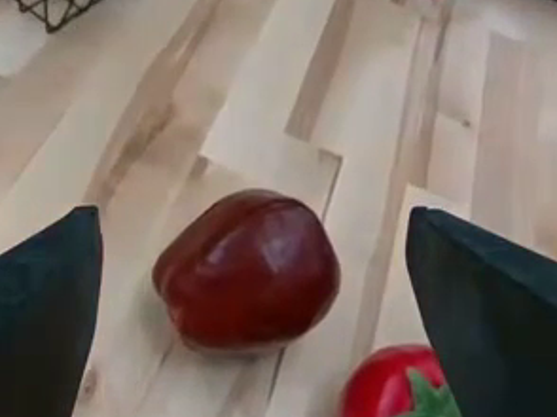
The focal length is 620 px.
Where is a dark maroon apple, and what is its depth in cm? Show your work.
Location: (247, 270)
Endpoints: (168, 313), (326, 235)
Apparent span = √((326 − 168)² + (313 − 235)²) = 176 px
Real span ≈ 8.1 cm
Distance = focal length × real span ÷ apparent span = 620 × 8.1 ÷ 176 = 28.5 cm
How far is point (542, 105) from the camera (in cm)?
47.2
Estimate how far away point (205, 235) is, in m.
0.29
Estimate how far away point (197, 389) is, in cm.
29.9
